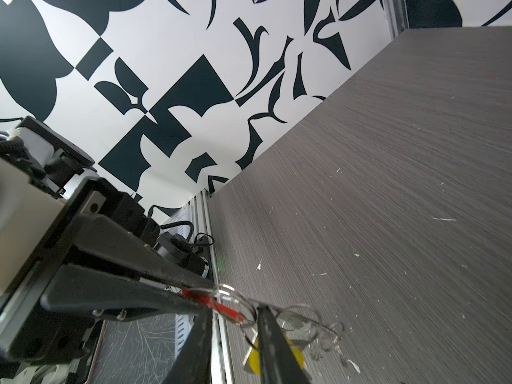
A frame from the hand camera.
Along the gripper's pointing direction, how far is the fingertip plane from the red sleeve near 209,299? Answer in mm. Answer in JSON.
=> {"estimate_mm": 23}
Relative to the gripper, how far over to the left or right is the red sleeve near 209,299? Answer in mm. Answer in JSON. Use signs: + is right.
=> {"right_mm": -14}
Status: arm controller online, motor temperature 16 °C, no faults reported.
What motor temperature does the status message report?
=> The motor temperature is reported as 16 °C.
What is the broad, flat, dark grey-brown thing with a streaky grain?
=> It looks like a tabletop with a wood-grain finish.
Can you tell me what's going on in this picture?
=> A tilted view shows dark gripper fingers near a thin red item and some clear, curved pieces, with a grey-brown tabletop and a boldly patterned black and white wall behind.
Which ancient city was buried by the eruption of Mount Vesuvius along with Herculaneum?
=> Pompeii
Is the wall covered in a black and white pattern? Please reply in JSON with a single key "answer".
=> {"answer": "yes"}
